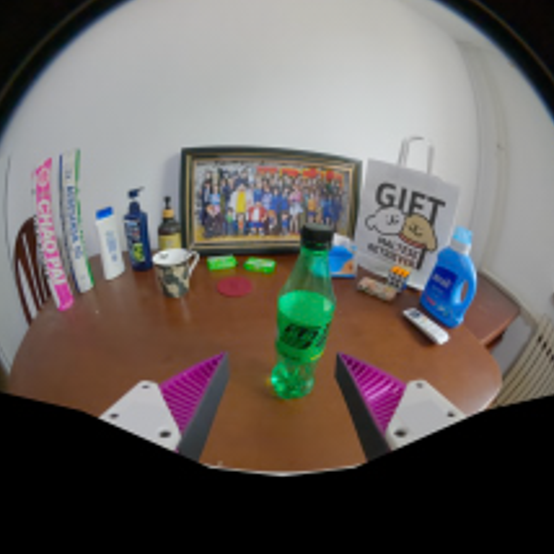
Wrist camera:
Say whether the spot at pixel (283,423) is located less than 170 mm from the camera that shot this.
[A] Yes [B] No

B

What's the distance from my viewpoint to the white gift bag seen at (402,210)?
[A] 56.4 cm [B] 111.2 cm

A

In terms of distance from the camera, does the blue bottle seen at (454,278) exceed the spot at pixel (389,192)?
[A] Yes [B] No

B

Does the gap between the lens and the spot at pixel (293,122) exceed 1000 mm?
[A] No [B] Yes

A

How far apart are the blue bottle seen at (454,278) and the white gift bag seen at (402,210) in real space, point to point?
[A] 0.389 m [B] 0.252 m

B

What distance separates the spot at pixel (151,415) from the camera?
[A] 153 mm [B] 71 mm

B

